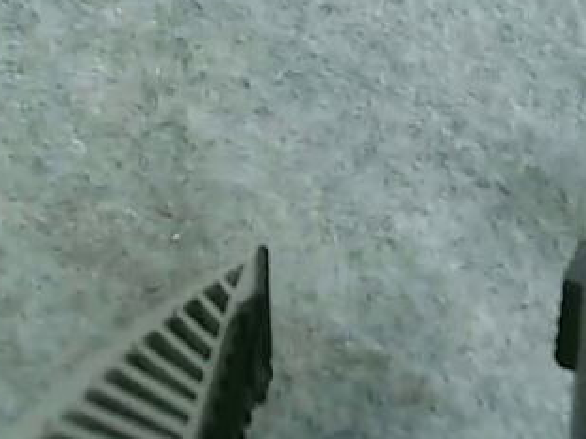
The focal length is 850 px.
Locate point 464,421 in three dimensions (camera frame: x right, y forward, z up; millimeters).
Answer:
(37, 189, -43)

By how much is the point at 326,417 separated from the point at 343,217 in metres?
0.042

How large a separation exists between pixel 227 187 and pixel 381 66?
55 millimetres

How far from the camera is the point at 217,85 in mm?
187

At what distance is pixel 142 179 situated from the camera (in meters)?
0.173

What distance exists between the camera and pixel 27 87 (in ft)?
0.552

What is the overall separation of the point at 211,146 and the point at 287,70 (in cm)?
2.8

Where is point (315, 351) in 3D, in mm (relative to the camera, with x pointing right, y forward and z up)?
(5, 178, -27)

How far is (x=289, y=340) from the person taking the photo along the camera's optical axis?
178 millimetres

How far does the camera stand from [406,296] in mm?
191

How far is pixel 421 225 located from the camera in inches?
7.80

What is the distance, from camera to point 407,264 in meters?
0.193

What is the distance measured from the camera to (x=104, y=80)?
176 mm

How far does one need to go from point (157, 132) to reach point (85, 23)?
2.8cm

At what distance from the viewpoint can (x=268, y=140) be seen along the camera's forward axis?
0.187m

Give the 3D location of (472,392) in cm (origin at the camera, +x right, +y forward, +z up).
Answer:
(3.9, 19.1, -3.8)

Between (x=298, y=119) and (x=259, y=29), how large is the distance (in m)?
0.024

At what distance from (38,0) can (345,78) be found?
0.233 feet
